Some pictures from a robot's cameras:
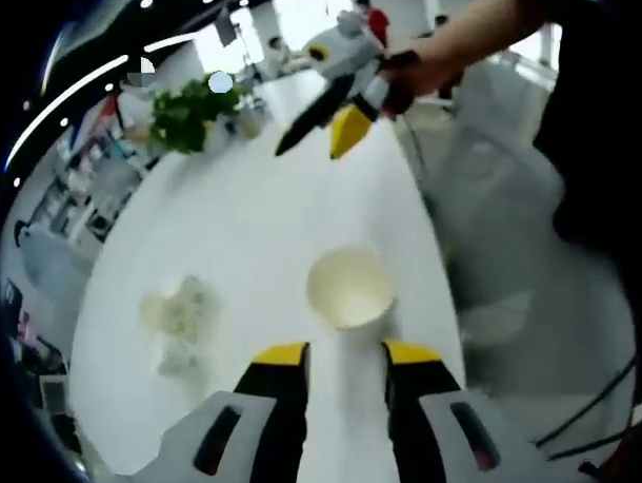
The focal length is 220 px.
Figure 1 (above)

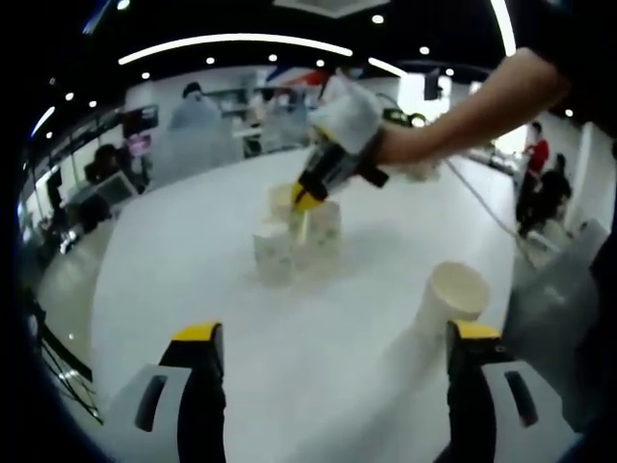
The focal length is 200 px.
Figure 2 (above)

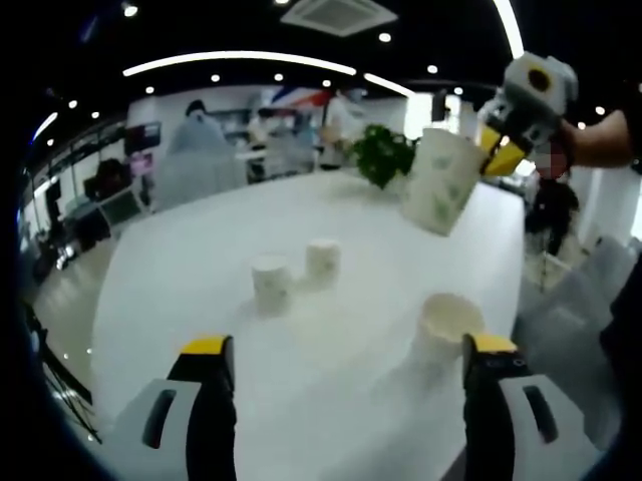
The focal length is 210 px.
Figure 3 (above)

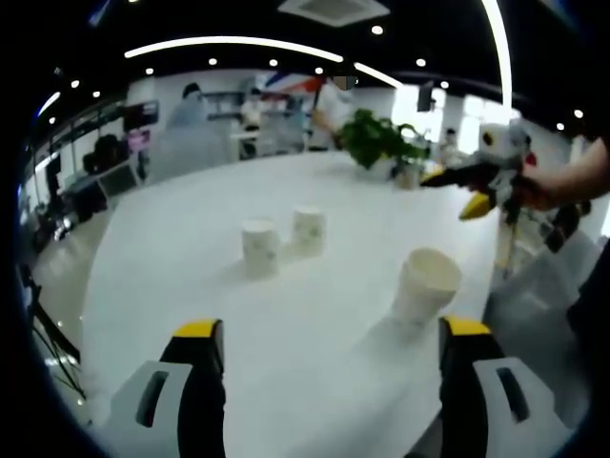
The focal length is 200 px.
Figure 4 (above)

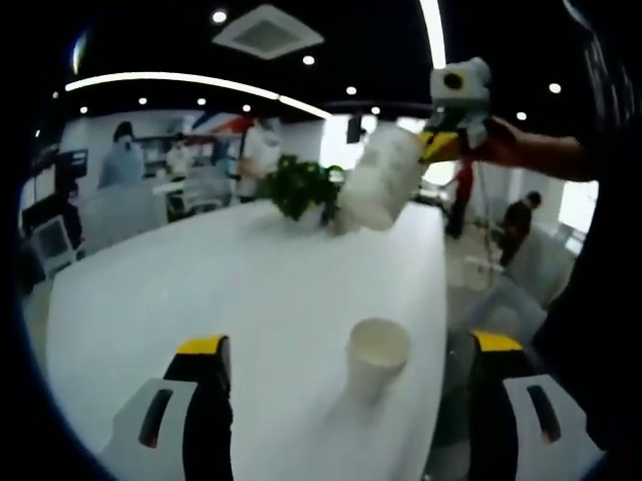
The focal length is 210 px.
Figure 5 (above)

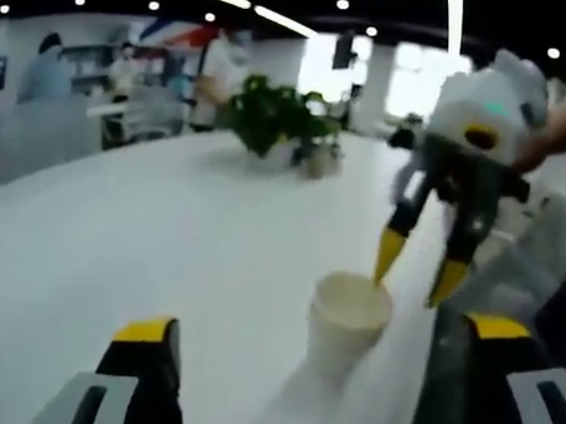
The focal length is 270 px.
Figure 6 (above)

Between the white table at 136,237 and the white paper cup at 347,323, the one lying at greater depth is the white table.
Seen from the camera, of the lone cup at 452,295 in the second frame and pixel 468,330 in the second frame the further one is the lone cup at 452,295 in the second frame.
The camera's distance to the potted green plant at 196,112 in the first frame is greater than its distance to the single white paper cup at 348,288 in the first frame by 13.1 inches.
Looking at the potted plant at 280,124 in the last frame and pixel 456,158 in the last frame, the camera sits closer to pixel 456,158 in the last frame.
